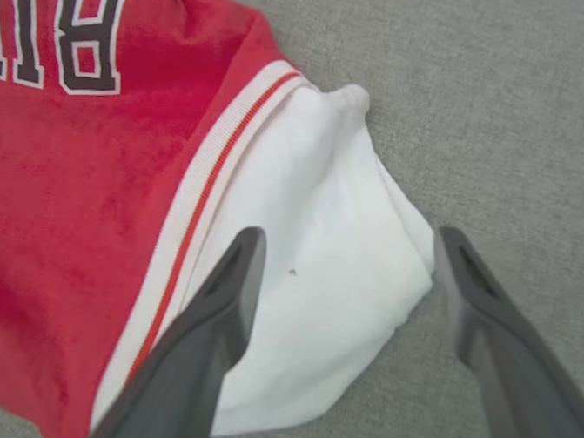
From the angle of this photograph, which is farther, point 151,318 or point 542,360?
point 151,318

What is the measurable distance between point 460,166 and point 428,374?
3.27 inches

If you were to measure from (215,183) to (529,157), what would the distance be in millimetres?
127

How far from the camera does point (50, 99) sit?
7.38 inches

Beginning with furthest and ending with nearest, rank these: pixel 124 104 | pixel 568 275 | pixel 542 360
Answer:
pixel 124 104, pixel 568 275, pixel 542 360

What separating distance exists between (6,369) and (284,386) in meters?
0.101

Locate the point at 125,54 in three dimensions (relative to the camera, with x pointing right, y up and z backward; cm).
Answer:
(-6.4, 6.4, -17.3)

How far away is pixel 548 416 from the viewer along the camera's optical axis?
59 millimetres

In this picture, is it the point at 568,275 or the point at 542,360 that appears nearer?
the point at 542,360

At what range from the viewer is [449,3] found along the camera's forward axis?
195 millimetres

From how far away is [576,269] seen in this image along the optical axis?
0.498 ft

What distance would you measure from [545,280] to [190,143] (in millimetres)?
145

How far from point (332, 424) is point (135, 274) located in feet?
0.293

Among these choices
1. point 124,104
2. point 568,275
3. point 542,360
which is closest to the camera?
point 542,360

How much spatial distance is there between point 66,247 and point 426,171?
142mm

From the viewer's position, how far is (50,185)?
17.7 cm

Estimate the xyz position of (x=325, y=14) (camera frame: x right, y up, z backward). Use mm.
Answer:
(16, 97, -198)

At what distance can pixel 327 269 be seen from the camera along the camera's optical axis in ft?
0.505

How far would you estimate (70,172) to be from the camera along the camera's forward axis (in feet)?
0.582

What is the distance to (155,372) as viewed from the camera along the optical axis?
0.237 ft

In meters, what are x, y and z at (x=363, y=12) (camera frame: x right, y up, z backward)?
(0.034, 0.098, -0.197)

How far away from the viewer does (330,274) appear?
0.503ft
